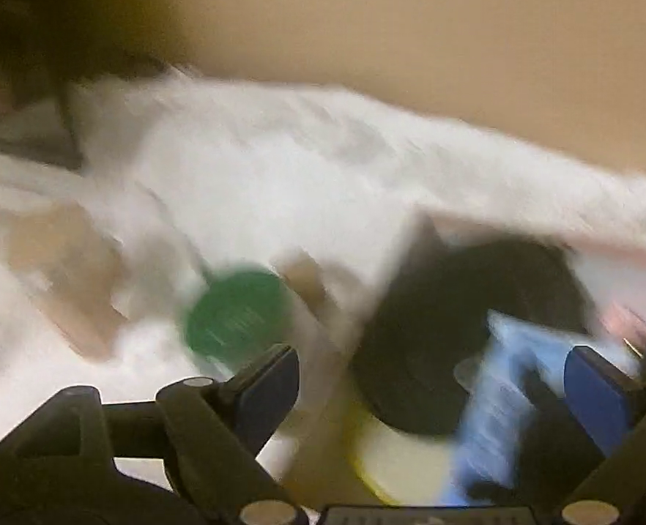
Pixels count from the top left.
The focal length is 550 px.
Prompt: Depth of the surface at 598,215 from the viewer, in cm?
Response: I'd say 31.0 centimetres.

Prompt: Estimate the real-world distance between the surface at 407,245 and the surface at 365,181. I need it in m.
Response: Just about 0.070 metres.

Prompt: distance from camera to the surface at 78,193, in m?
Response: About 0.516 metres from the camera.

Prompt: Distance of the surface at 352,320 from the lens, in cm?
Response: Around 35.3 centimetres.

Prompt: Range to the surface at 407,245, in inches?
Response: Depth: 12.8 inches.

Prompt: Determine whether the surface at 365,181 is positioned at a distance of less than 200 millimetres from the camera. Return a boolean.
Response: false

